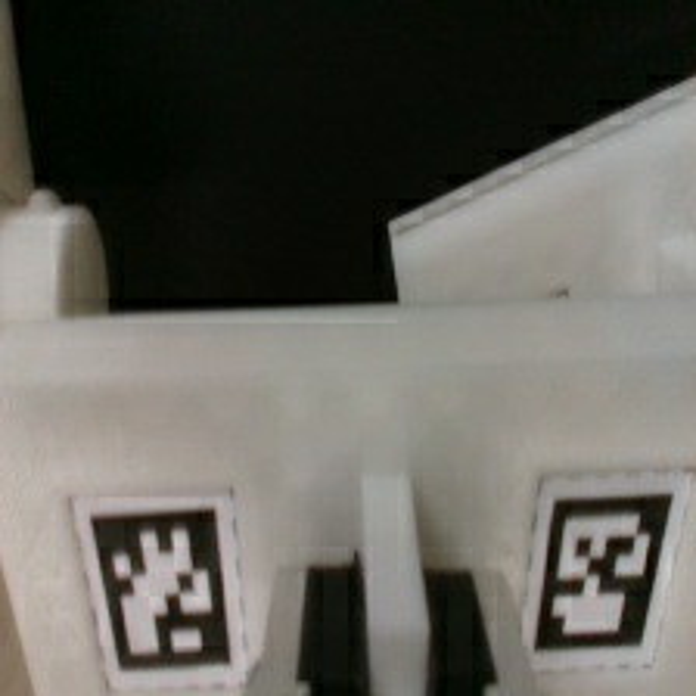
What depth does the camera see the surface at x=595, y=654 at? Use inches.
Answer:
3.2
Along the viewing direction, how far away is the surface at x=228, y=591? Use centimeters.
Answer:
7.7
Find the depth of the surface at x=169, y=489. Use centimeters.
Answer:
7.3
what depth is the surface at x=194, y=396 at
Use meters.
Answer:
0.069
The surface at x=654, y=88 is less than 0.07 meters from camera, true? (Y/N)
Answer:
N
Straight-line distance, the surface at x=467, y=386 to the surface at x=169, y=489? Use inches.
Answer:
1.7
